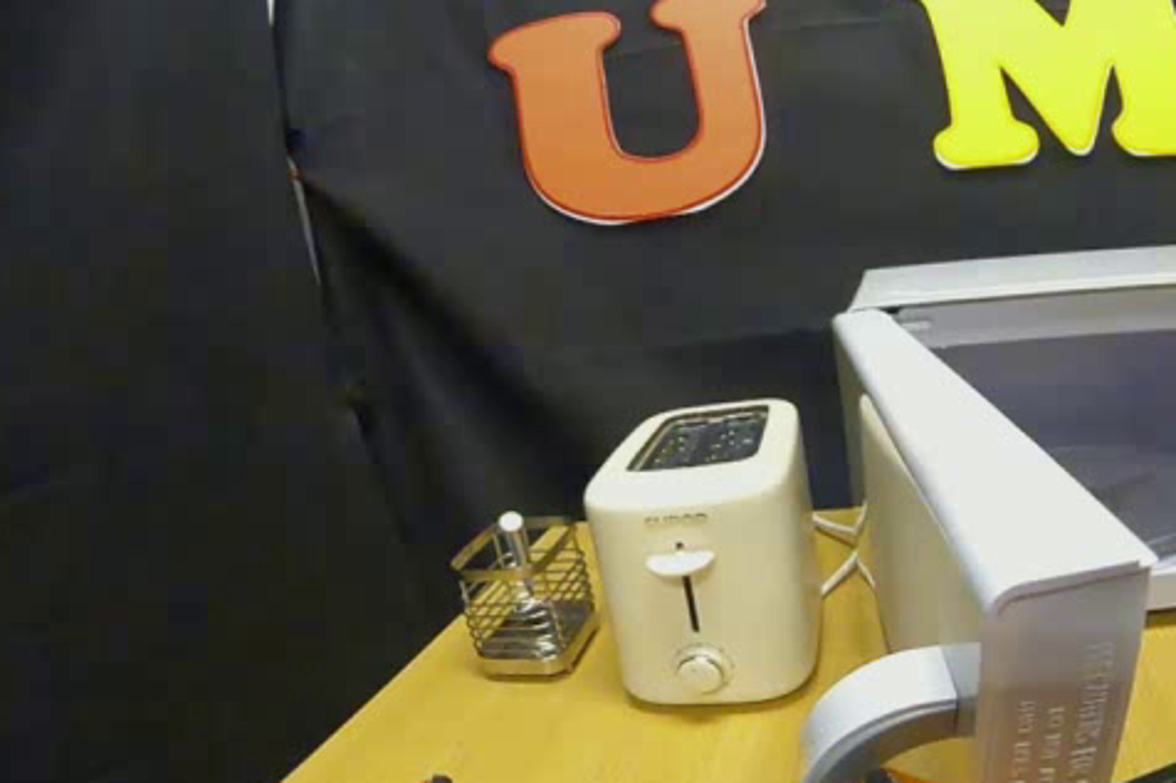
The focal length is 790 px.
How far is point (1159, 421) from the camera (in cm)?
54.0
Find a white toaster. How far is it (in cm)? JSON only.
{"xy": [697, 497], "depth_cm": 40.8}
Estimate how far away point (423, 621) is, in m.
0.877
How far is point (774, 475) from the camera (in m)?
0.415
